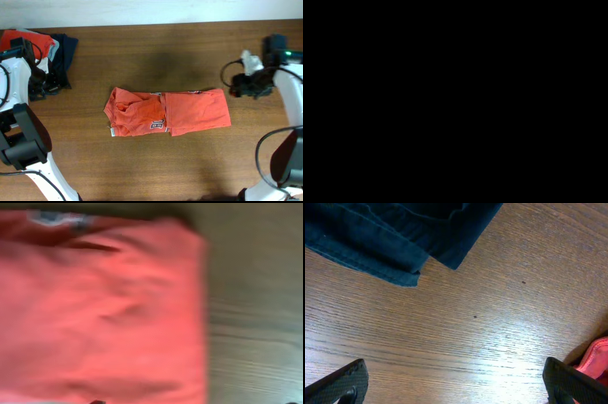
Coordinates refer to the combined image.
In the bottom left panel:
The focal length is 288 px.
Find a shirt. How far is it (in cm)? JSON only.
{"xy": [55, 330], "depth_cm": 22.8}
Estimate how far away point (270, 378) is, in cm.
22.1
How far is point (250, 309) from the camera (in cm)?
20.9
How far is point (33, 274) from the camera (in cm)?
21.1
